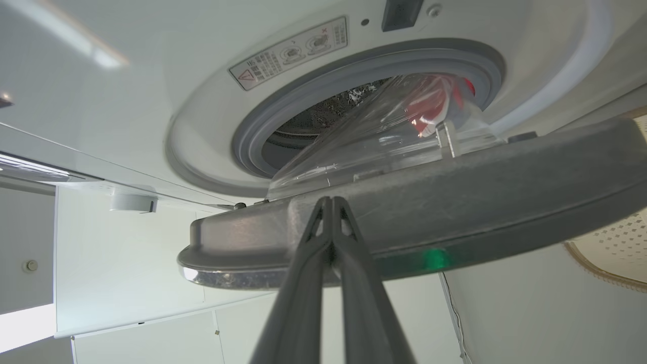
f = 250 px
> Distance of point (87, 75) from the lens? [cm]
Somewhere near 11.9 cm.
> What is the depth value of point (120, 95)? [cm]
Its depth is about 14.0 cm.
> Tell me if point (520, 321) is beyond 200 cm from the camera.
no
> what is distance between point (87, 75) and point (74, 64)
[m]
About 0.008 m apart.
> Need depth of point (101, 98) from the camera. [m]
Depth: 0.138 m.
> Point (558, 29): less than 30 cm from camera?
yes
